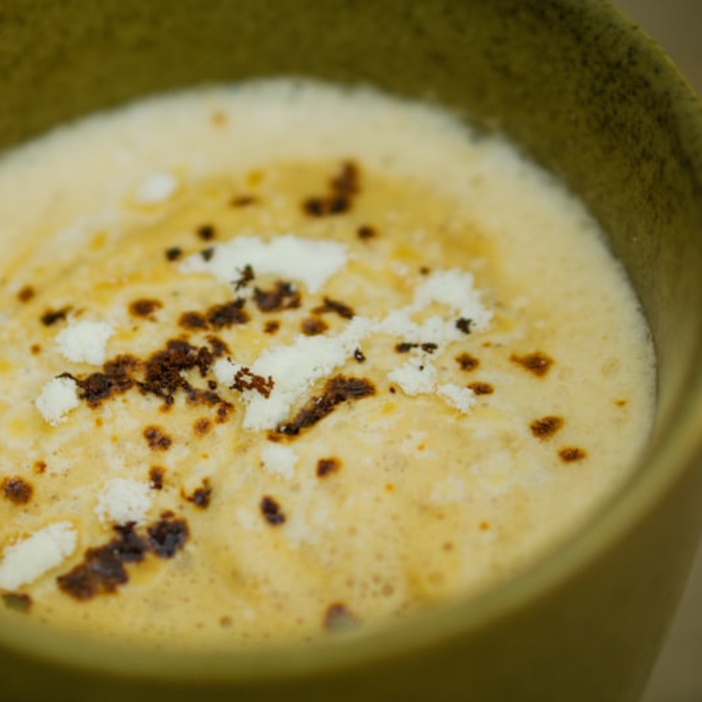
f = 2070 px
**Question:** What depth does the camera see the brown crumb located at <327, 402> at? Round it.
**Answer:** 7 inches

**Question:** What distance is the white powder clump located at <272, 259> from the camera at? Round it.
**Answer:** 8 inches

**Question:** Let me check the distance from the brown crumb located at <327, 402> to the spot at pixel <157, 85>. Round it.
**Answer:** 2 inches

